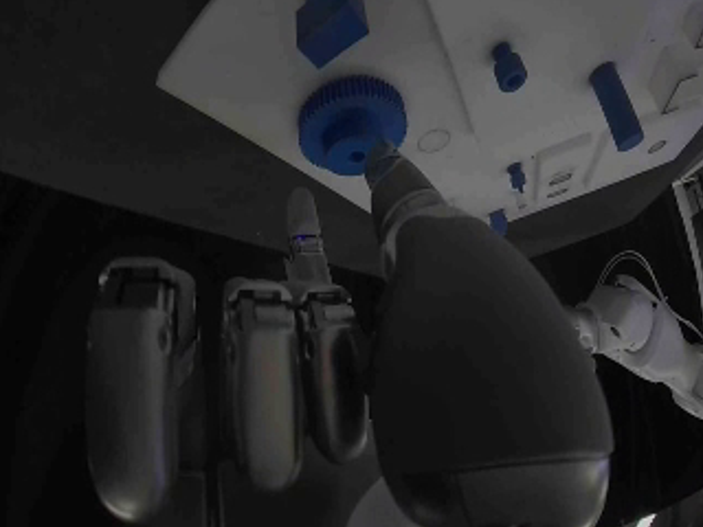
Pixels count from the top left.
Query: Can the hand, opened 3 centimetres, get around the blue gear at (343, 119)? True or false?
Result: False.
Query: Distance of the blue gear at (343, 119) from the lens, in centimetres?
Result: Approx. 13.9 centimetres.
